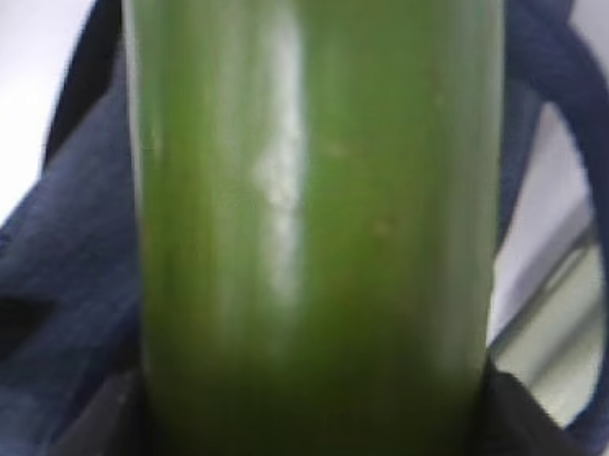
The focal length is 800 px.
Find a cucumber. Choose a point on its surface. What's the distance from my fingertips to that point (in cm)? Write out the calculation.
Where the fingertips would meet: pixel (309, 425), depth: about 12.1 cm
Cucumber: pixel (315, 31), depth: about 8.0 cm
Ahead = object depth - fingertip depth = 8.0 - 12.1 = -4.1 cm
Right of the fingertips: about 0.1 cm
Down from the fingertips: about -4.8 cm
Straight-line distance = sqrt(ahead^2 + right^2 + down^2) = sqrt((-4.1)^2 + 0.1^2 + (-4.8)^2) = 6.3 cm
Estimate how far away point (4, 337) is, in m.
0.234
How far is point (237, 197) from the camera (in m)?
0.086
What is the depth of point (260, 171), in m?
0.085
